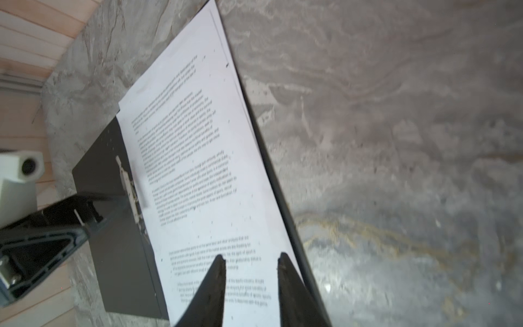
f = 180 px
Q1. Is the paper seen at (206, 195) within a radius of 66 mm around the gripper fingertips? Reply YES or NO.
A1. NO.

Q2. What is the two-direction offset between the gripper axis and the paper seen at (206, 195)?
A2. Left: 47 mm, then down: 39 mm.

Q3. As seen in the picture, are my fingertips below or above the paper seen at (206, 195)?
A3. Below.

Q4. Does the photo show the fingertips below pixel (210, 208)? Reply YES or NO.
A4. YES.

